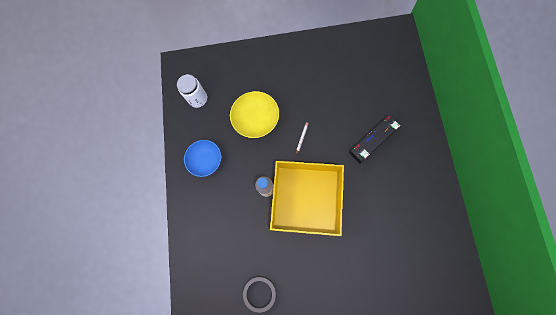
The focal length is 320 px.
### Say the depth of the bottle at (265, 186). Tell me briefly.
The bottle at (265, 186) is at a depth of 0.918 m.

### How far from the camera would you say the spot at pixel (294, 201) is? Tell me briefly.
Seen from the camera, the spot at pixel (294, 201) lies at a depth of 1.021 m.

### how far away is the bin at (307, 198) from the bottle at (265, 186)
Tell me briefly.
The Euclidean distance from the bottle at (265, 186) to the bin at (307, 198) measures 0.174 m.

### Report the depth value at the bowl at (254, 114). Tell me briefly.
Seen from the camera, the bowl at (254, 114) lies at a depth of 1.101 m.

